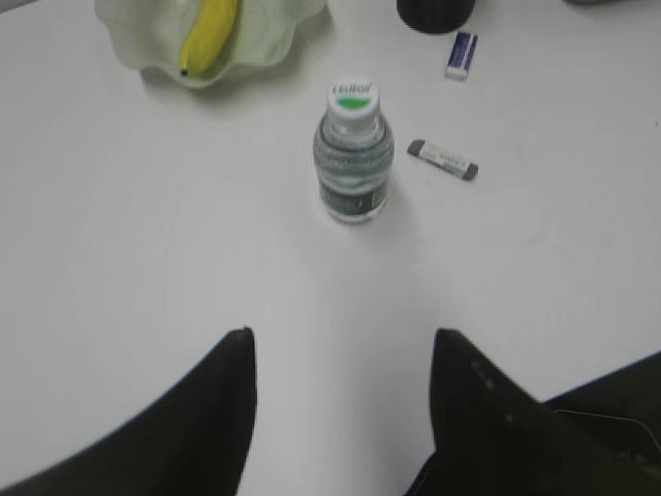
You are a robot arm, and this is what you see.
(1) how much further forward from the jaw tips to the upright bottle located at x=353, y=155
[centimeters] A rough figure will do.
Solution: 22
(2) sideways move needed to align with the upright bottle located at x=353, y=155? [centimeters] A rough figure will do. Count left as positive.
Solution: -1
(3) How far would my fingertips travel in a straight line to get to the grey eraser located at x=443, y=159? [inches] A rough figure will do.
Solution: 14
